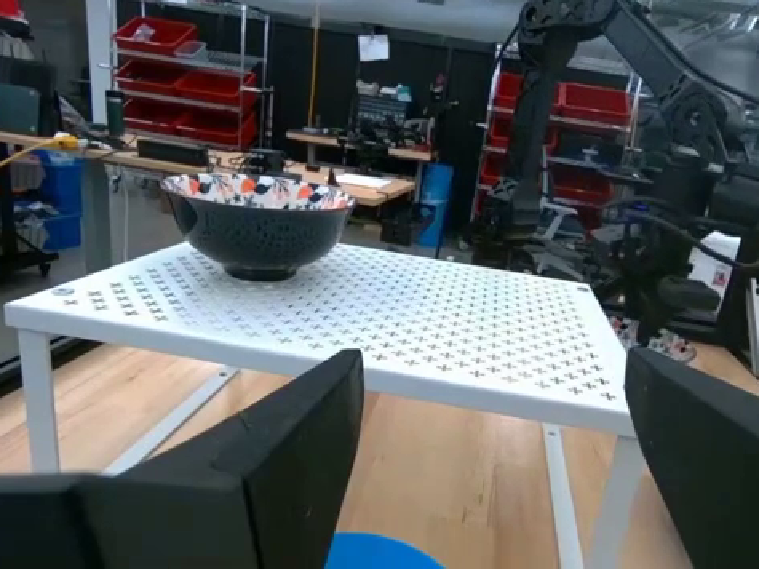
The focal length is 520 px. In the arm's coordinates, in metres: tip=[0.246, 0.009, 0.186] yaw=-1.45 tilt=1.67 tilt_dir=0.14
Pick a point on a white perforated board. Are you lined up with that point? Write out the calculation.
White perforated board: pixel (478, 338)
Spot straight below the gripper: below the image
Offset right in the image ≈ 0.012 m
Offset up in the image ≈ 0.174 m
Image right, in the arm's axes = (cos(yaw), sin(yaw)) = (cos(-1.45), sin(-1.45)) = (0.121, -0.993)
Image up, in the arm's axes = (-sin(yaw), cos(yaw)) = (0.993, 0.121)
Move = offset right × image right + offset up × image up = 0.012 × (0.121, -0.993) + 0.174 × (0.993, 0.121) = (0.174, 0.009) m
Target = tip + move = (0.246, 0.009) + (0.174, 0.009) = (0.420, 0.018) m
Distance to move = √(0.174² + 0.009²) = 0.174 m
Lined up (within 0.02 m)? 0.174 ≥ 0.02, so no
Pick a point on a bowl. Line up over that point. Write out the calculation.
Bowl: pixel (262, 222)
Spot straight below the gripper: below the image
Offset right in the image ≈ -0.118 m
Offset up in the image ≈ 0.190 m
Image right, in the arm's axes = (cos(yaw), sin(yaw)) = (cos(-1.45), sin(-1.45)) = (0.121, -0.993)
Image up, in the arm's axes = (-sin(yaw), cos(yaw)) = (0.993, 0.121)
Move = offset right × image right + offset up × image up = -0.118 × (0.121, -0.993) + 0.190 × (0.993, 0.121) = (0.174, 0.140) m
Target = tip + move = (0.246, 0.009) + (0.174, 0.140) = (0.420, 0.149) m
Distance to move = √(0.174² + 0.140²) = 0.223 m
Lined up to begin with (within 0.02 m)? 0.223 ≥ 0.02, so no
